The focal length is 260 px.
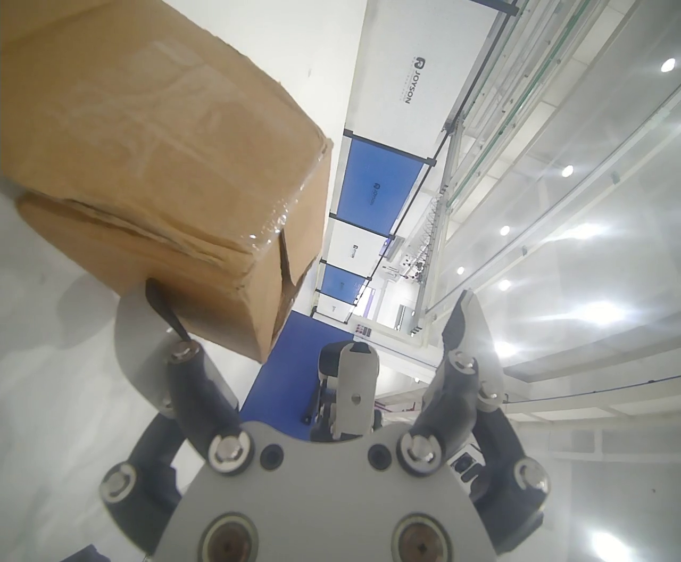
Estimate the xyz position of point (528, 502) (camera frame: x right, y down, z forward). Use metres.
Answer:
(0.051, 0.057, 0.059)

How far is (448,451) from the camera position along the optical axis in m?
0.065

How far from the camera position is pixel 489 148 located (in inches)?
199.14

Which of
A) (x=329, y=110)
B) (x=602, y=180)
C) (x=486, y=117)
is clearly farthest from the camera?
(x=486, y=117)

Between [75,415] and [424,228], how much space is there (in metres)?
7.356

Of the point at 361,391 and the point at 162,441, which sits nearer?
the point at 162,441

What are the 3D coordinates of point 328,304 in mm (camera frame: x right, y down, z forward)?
(-56, 603, 6707)

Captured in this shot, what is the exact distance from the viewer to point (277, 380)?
66.9 cm

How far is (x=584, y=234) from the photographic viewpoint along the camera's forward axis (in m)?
3.949

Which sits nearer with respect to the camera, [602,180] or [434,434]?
[434,434]

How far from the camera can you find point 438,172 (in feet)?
19.506

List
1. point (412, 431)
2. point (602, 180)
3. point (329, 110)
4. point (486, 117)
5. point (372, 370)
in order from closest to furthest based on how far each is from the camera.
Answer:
point (412, 431) → point (372, 370) → point (329, 110) → point (602, 180) → point (486, 117)

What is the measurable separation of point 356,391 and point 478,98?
6.774m

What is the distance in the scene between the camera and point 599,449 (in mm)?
3842

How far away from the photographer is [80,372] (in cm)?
11.7

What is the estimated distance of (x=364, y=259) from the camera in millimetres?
4849

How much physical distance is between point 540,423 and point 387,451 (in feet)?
24.054

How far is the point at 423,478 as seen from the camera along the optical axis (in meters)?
0.056

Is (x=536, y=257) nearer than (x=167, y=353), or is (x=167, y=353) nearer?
(x=167, y=353)

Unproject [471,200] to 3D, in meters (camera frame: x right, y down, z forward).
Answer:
(3.501, -2.010, 6.267)

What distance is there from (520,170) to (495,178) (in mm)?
585

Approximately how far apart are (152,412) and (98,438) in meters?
0.052

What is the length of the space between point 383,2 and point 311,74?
2.979 m
